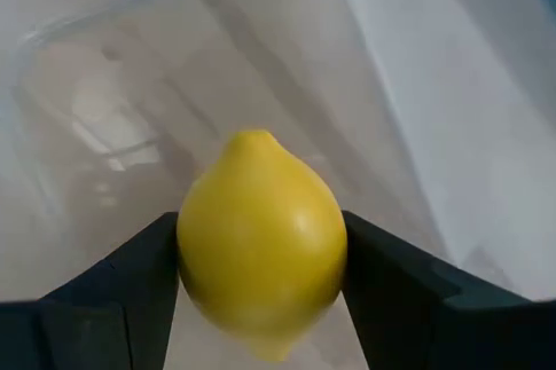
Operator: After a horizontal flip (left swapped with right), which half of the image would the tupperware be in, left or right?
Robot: right
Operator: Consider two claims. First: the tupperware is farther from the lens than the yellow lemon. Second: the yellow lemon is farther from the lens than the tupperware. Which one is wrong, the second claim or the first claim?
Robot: the second claim
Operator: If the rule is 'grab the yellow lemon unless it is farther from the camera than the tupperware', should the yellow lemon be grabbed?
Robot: yes
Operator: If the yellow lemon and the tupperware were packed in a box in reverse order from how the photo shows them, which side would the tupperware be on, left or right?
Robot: right
